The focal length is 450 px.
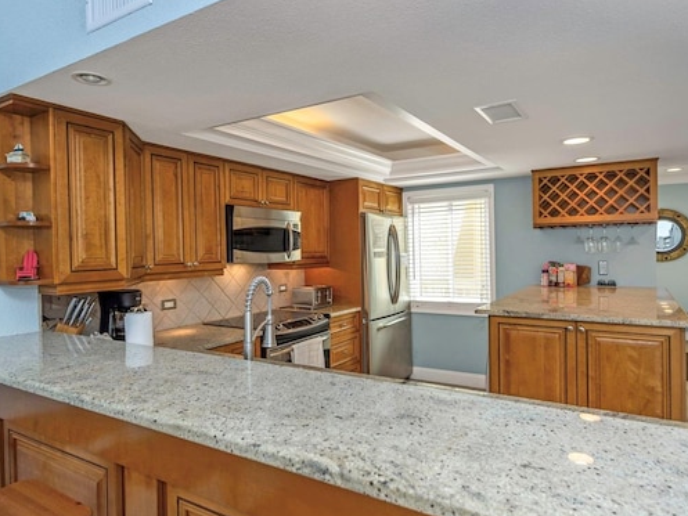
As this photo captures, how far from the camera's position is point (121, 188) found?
234 centimetres

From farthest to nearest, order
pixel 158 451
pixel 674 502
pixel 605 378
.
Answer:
pixel 605 378 > pixel 158 451 > pixel 674 502

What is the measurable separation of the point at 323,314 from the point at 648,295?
101 inches

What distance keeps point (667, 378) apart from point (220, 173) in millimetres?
3119

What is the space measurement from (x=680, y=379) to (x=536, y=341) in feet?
2.57

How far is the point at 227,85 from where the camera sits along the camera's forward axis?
5.96ft

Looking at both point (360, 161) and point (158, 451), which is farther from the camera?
point (360, 161)

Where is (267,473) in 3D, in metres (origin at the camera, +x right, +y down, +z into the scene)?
(-0.17, 0.49, 1.05)

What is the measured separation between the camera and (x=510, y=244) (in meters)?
4.41

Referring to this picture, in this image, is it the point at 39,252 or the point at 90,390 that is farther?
the point at 39,252

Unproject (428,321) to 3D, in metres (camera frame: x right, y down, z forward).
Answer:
(0.93, 0.69, 4.86)

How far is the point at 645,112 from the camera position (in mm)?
2207

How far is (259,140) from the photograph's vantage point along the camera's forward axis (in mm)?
2966

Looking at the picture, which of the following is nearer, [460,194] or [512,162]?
[512,162]

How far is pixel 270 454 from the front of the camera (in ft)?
2.95

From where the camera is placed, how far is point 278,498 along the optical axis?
103 centimetres

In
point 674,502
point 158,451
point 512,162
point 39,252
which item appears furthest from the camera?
point 512,162

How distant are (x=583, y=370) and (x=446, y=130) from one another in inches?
67.1

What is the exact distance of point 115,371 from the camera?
1514 millimetres

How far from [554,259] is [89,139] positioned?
12.7 ft

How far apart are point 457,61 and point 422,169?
103 inches

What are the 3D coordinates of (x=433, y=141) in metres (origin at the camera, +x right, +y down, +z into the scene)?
(0.84, -1.08, 4.10)

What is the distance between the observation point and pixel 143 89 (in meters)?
1.89
